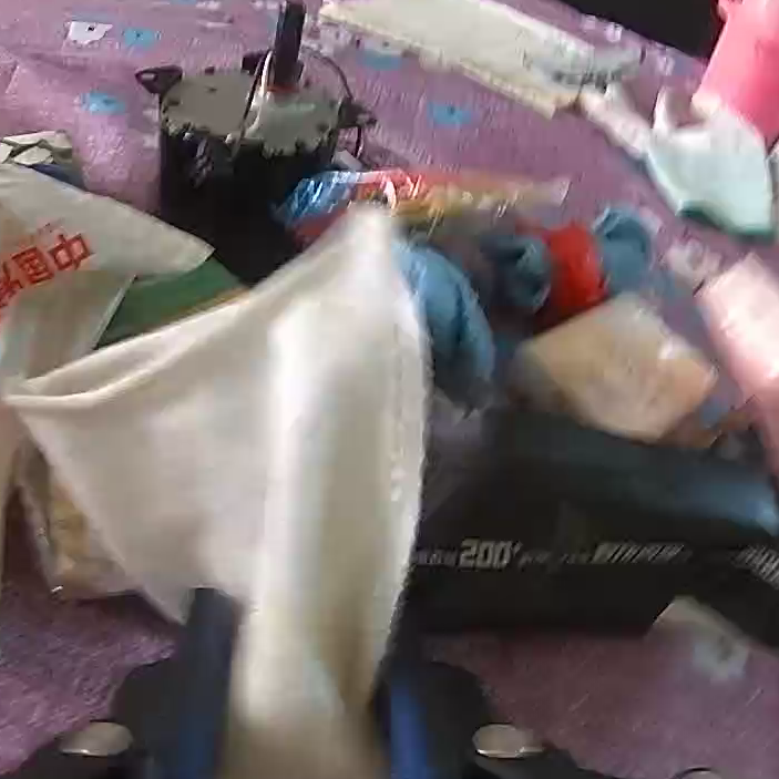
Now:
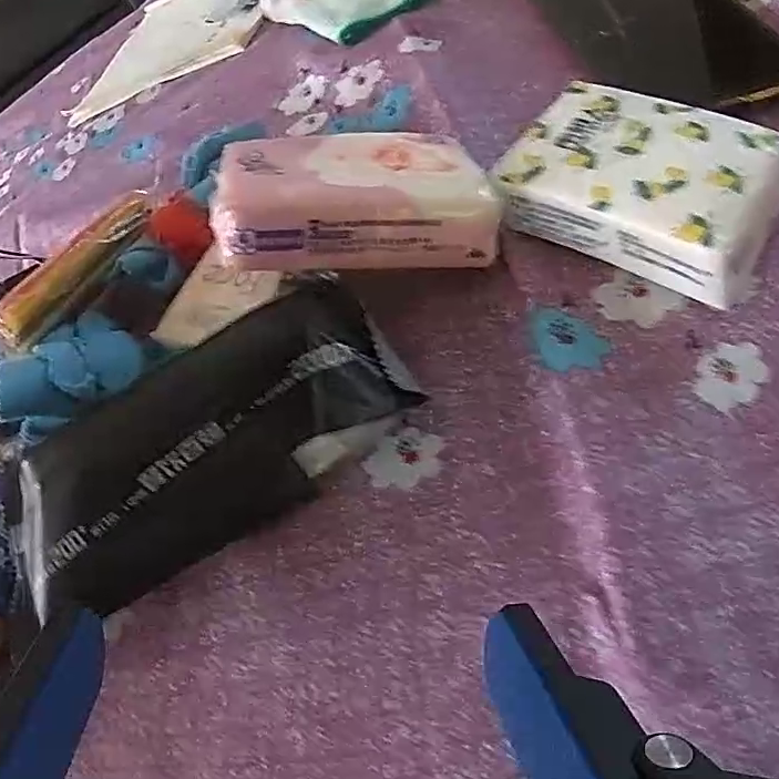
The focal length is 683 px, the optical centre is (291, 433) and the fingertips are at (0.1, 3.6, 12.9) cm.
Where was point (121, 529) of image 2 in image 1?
[536, 571]
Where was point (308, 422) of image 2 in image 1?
[699, 584]
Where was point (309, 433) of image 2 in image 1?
[690, 591]
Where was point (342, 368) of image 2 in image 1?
out of view
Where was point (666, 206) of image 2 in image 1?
out of view
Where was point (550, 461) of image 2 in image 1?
out of view
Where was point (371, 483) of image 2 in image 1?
[692, 658]
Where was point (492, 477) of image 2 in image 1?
[774, 706]
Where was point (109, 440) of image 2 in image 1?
[604, 486]
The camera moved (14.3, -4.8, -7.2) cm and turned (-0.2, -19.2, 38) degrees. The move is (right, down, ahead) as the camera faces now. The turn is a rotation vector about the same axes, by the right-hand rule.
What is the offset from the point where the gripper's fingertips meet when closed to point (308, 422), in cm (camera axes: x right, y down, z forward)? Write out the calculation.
In image 1: (699, 584)
Lens distortion: too large to triangulate
Depth by eye ≈ 17.2 cm
Right of the camera = (x − centre x) × depth / focal length = (308 − 291) × 17.2 / 683 = 0.4 cm
Down from the camera = (y − centre y) × depth / focal length = (422 − 433) × 17.2 / 683 = -0.3 cm
From the fingertips = (right, down, depth) − fingertips = (0.4, -0.3, 17.2) − (0.1, 3.6, 12.9) = (0.3, -3.9, 4.3) cm
Between the fingers? no
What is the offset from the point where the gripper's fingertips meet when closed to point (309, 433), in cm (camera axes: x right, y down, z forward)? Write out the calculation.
In image 1: (690, 591)
Lens distortion: too large to triangulate
Depth by eye ≈ 17.3 cm
Right of the camera = (x − centre x) × depth / focal length = (309 − 291) × 17.3 / 683 = 0.5 cm
Down from the camera = (y − centre y) × depth / focal length = (433 − 433) × 17.3 / 683 = 0.0 cm
From the fingertips = (right, down, depth) − fingertips = (0.5, 0.0, 17.3) − (0.1, 3.6, 12.9) = (0.4, -3.6, 4.4) cm
Between the fingers? no
